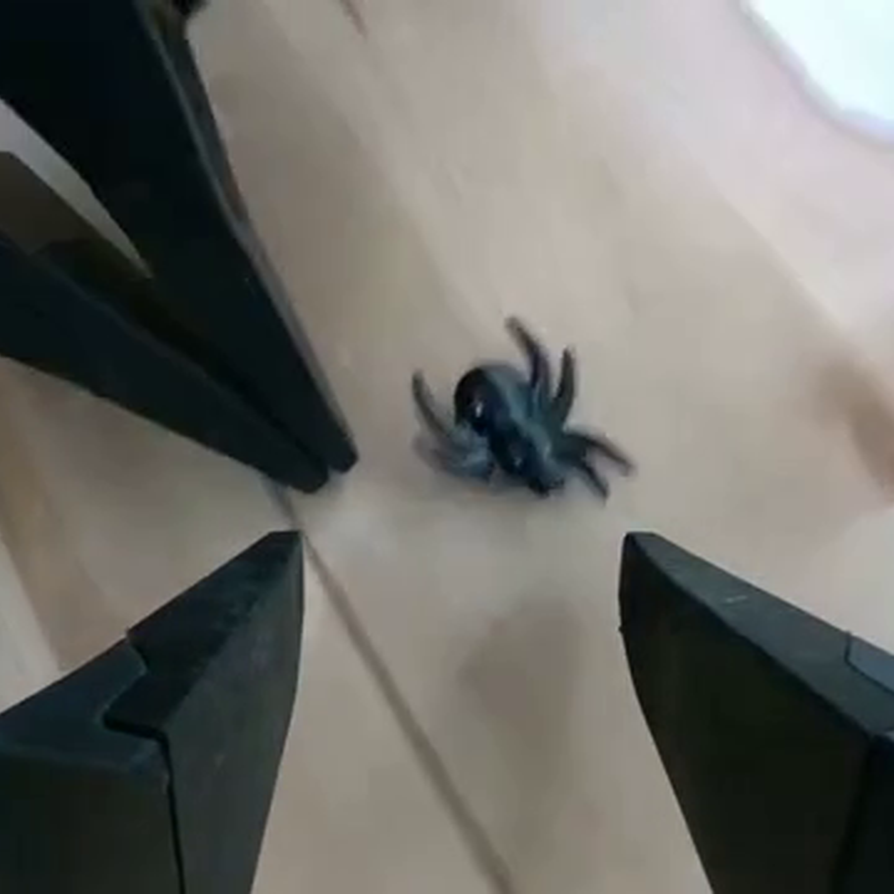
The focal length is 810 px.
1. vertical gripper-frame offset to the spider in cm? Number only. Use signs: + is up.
+1.4
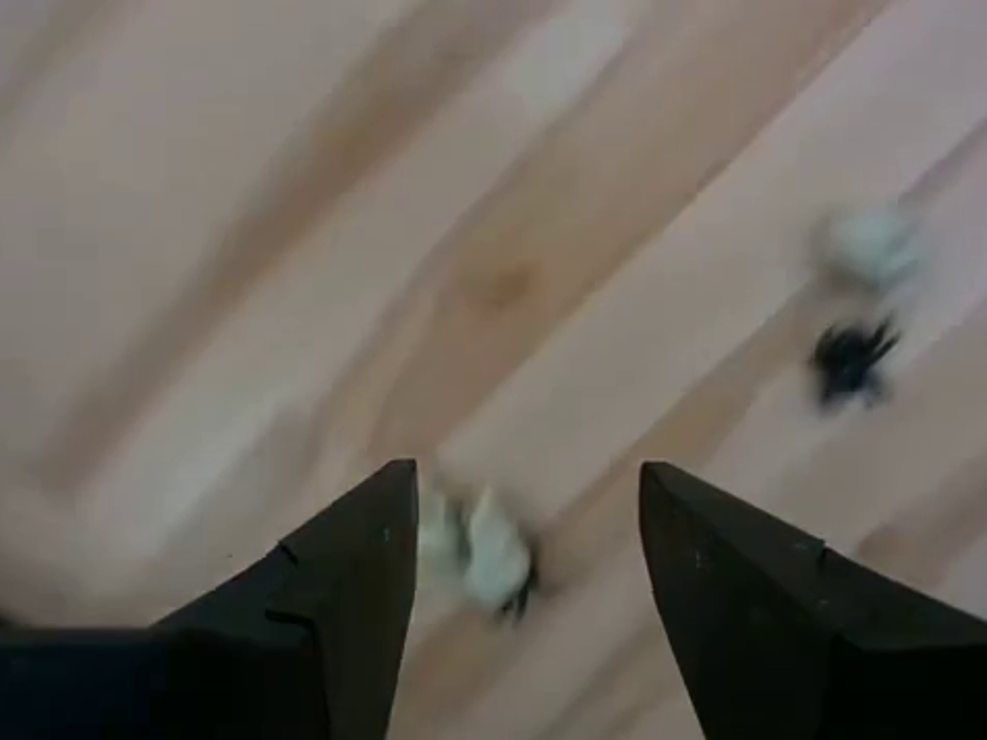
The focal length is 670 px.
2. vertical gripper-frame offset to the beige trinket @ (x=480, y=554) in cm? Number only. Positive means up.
-6.6
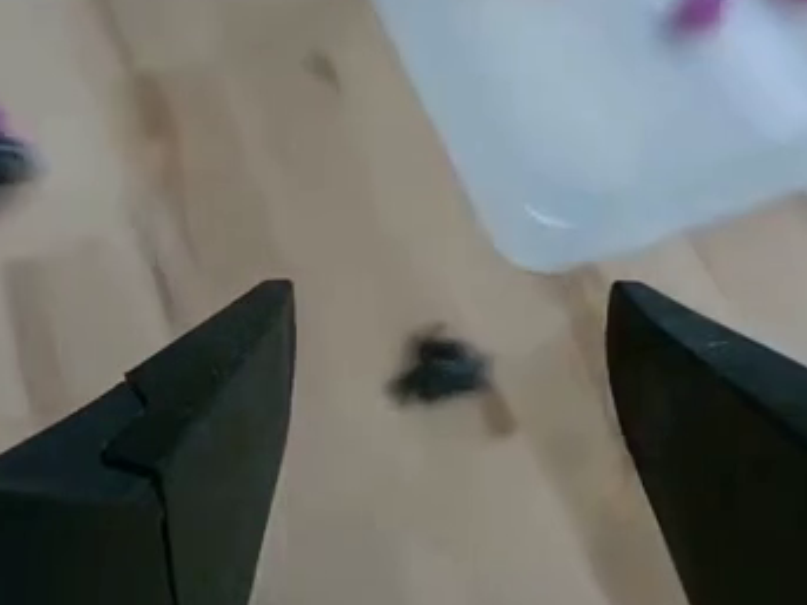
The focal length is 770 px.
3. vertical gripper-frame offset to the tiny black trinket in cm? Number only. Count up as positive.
-7.8
